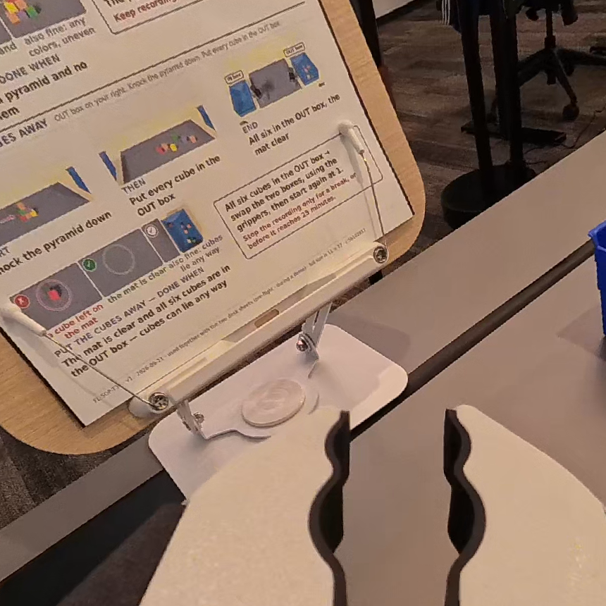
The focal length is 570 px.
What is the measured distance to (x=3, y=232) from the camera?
366mm

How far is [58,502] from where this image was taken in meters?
0.542

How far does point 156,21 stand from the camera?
40.6 centimetres

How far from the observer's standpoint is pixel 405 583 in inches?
13.68

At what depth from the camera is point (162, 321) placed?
1.282 ft

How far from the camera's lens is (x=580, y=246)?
616 mm
